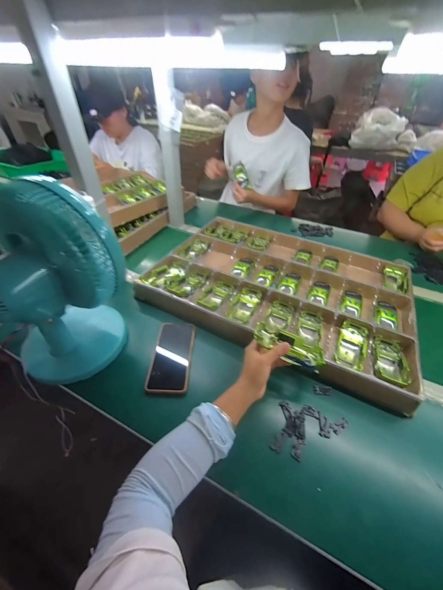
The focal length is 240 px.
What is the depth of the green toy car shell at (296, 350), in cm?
44.2
